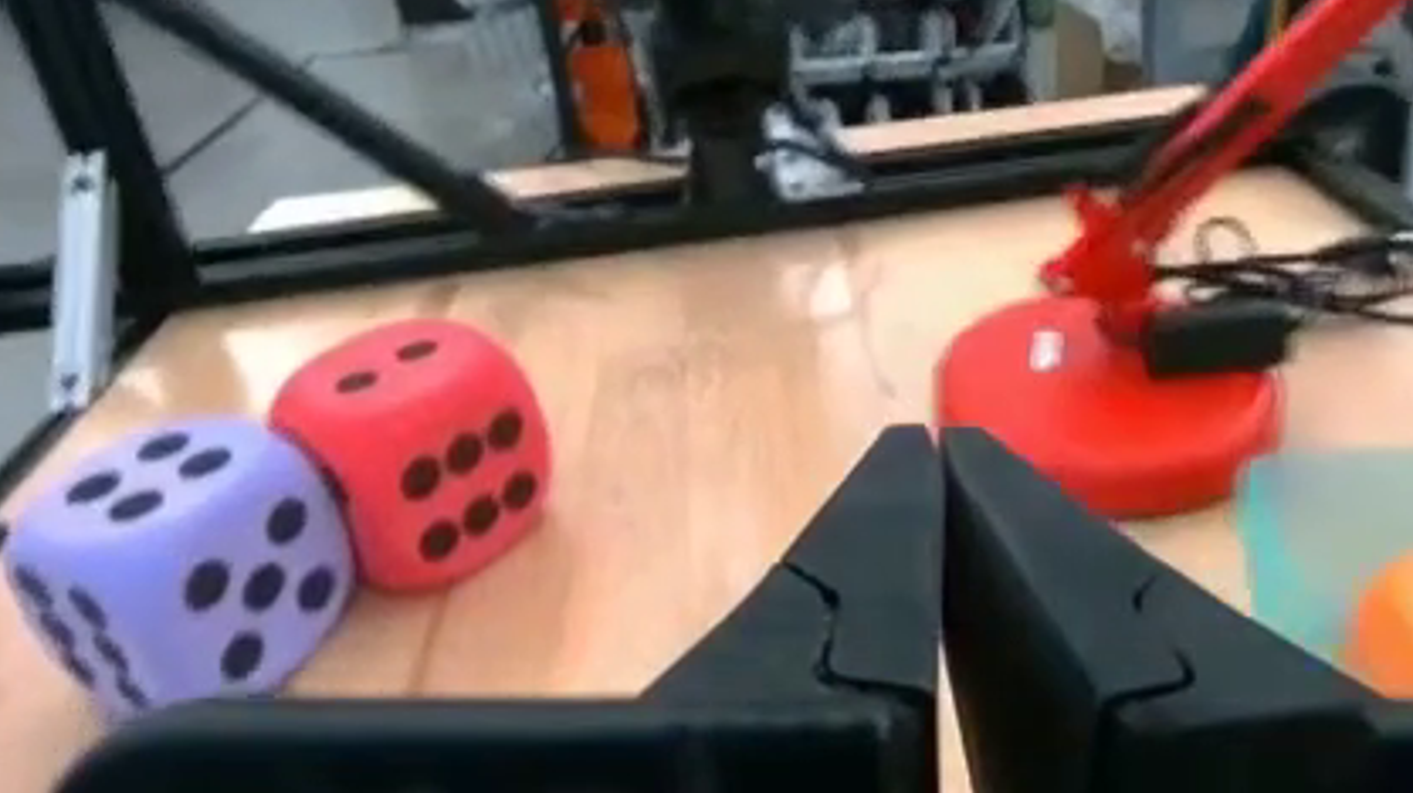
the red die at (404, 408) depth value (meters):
0.402
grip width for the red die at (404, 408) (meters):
0.076
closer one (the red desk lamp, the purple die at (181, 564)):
purple die
